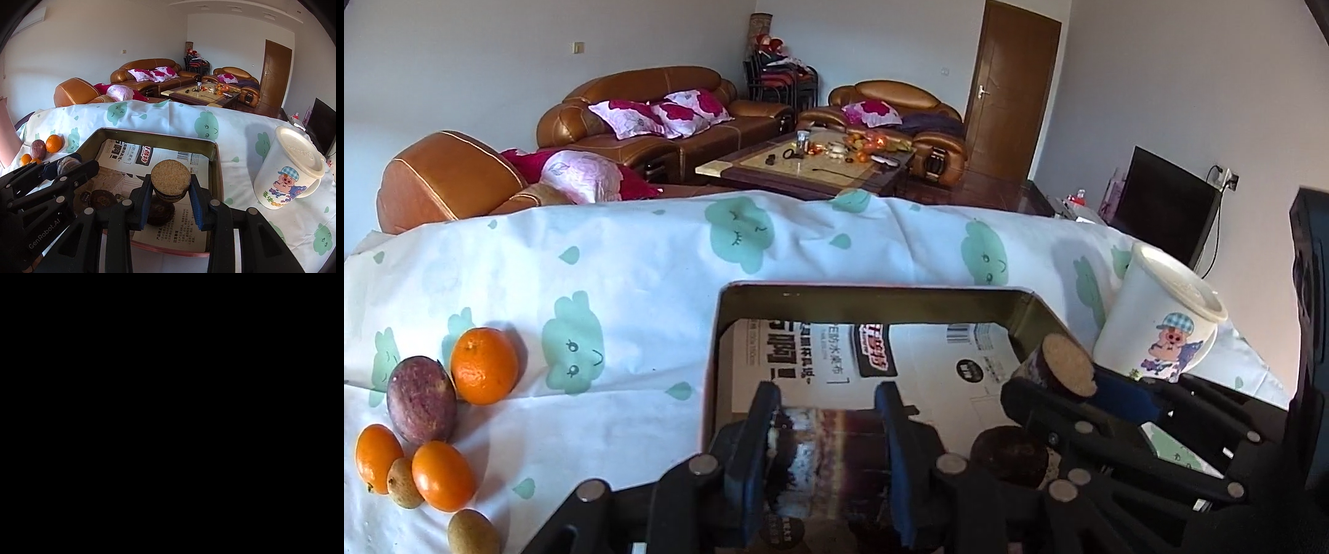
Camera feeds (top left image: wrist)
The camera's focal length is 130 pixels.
Q: i need the depth for the tin at (217, 168)
Measure in millimeters. Leave out the unit.
A: 149
Q: What depth does the camera see the paper liner at (189, 161) at (millimeters)? Leave out the unit.
A: 206
Q: Which one is closer to the lens, the spot at pixel (115, 161) or the spot at pixel (129, 66), in this image?
A: spot at pixel (115, 161)
Q: Let me know whether the spot at pixel (166, 72) is farther from the camera than 5000 millimeters.
A: no
Q: camera to the spot at pixel (115, 57) distance pls
Measure in millimeters. Leave out the unit.
A: 2036
